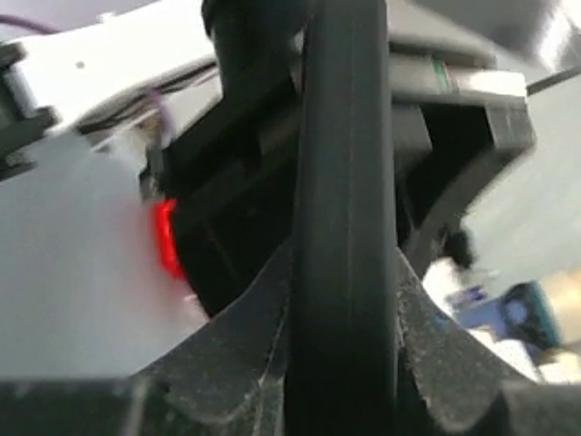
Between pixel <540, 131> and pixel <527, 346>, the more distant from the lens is pixel <540, 131>.
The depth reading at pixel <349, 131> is 9.0 cm.
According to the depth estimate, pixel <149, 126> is 101.8 cm from the camera.
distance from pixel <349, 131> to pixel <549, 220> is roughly 278.1 cm
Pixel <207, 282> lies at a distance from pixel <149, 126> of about 82.6 cm.
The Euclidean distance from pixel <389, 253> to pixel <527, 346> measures 243.3 cm.
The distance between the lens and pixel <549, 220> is 268.7 cm.
